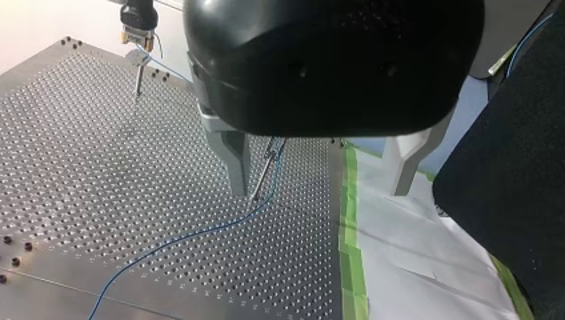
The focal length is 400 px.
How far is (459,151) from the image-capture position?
3.613 ft

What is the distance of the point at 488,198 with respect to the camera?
104.1 centimetres

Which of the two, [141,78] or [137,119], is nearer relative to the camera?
[137,119]

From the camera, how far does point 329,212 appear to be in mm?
912

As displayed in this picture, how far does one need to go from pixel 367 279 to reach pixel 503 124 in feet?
1.784

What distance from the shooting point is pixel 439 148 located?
4.456 ft

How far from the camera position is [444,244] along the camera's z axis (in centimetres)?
99.3

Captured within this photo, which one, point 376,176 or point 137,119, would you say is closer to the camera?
point 137,119

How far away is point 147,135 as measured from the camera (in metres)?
0.892

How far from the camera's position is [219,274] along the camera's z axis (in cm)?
67.6

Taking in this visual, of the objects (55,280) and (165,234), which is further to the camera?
(165,234)

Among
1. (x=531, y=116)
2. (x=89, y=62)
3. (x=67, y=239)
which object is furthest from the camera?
(x=89, y=62)

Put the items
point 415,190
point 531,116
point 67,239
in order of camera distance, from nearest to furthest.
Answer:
1. point 67,239
2. point 531,116
3. point 415,190

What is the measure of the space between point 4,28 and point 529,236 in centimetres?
168.5

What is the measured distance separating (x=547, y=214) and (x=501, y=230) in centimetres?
11.3

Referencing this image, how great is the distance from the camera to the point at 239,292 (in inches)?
26.05

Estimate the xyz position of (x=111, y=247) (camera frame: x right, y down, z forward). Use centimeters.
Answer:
(-27.8, 11.8, 64.4)

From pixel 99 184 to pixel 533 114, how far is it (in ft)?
3.121

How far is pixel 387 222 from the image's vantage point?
3.200ft

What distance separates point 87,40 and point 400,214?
1.063 metres

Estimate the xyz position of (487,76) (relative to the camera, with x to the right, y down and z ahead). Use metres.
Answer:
(0.735, -0.353, 1.496)

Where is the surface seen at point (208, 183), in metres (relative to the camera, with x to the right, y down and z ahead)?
(-0.164, 0.022, 0.842)

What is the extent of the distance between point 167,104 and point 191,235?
42.7 cm
